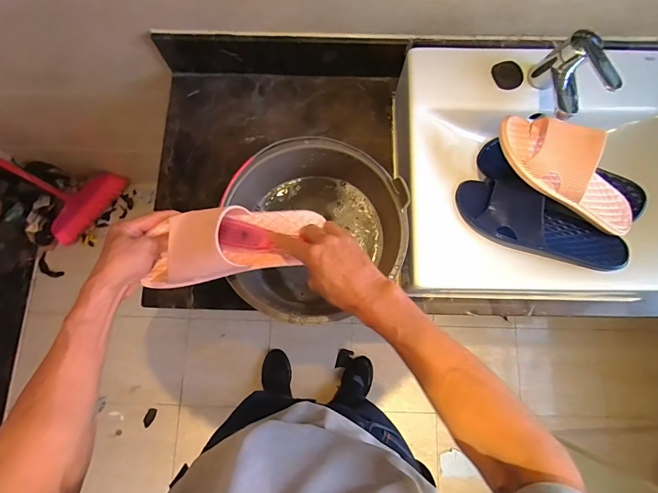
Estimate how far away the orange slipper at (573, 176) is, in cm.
53.0
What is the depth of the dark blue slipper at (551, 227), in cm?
58.4
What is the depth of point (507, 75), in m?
0.611
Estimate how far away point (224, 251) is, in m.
0.490
